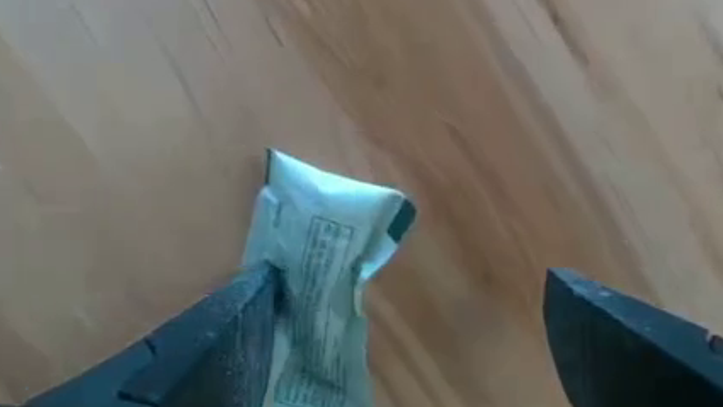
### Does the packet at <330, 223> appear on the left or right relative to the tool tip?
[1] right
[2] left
2

